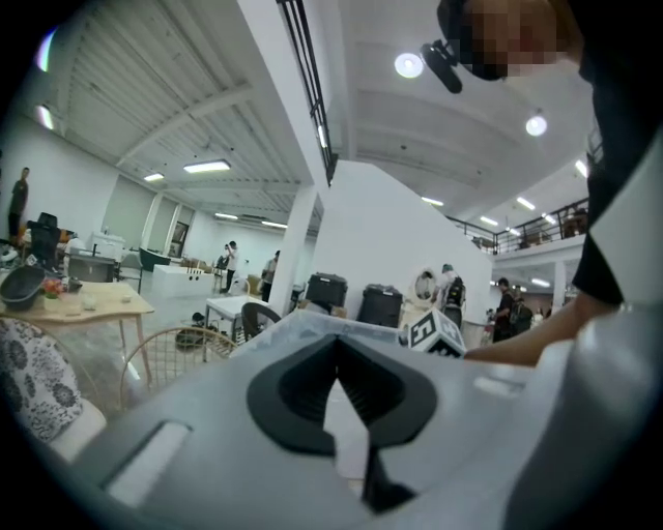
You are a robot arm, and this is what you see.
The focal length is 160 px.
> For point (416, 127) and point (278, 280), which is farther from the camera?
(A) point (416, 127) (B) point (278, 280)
A
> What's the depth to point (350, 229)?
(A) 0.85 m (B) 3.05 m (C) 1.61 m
B
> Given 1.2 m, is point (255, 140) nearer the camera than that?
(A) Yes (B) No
B
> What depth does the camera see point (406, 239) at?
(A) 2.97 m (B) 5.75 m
A
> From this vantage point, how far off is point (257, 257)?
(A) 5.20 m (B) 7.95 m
A
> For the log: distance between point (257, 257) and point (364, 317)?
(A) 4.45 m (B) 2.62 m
A
